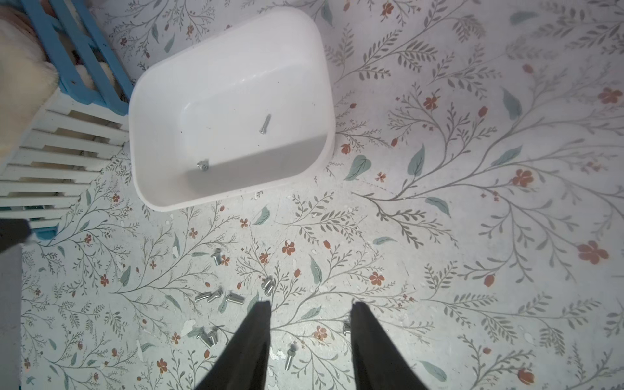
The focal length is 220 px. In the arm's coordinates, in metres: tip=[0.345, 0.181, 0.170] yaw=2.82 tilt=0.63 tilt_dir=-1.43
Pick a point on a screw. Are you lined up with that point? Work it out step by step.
Screw: pixel (291, 351)
Spot straight below the gripper: (354, 252)
Offset right in the image ~ -0.075 m
Offset up in the image ~ -0.113 m
Image right, in the arm's axes = (cos(yaw), sin(yaw)) = (cos(2.82), sin(2.82)) = (-0.949, 0.316)
Image up, in the arm's axes = (-sin(yaw), cos(yaw)) = (-0.316, -0.949)
Move = offset right * image right + offset up * image up = -0.075 * (-0.949, 0.316) + (-0.113) * (-0.316, -0.949) = (0.107, 0.084) m
Target = tip + move = (0.345, 0.181) + (0.107, 0.084) = (0.452, 0.265) m
Length of the move = sqrt(0.107**2 + 0.084**2) = 0.136 m
Lined up (within 0.02 m)? 0.136 >= 0.02, so no
